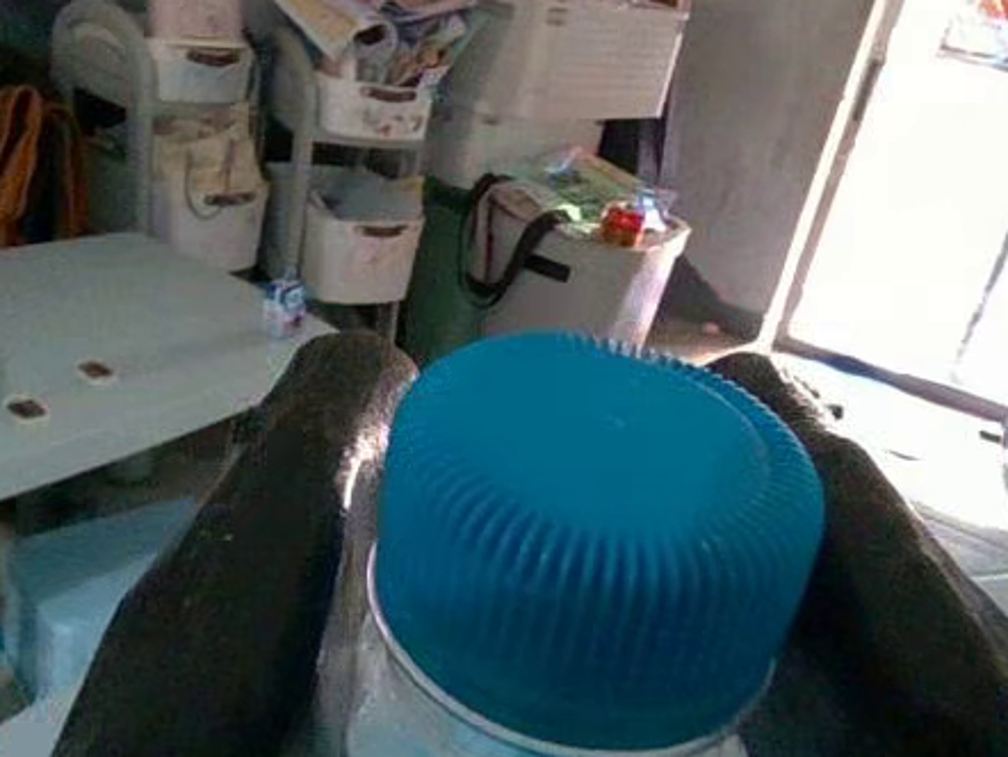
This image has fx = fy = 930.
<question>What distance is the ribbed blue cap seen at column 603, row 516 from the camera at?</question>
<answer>Approximately 6 cm</answer>
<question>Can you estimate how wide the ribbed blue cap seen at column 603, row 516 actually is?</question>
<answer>Approximately 3 cm</answer>
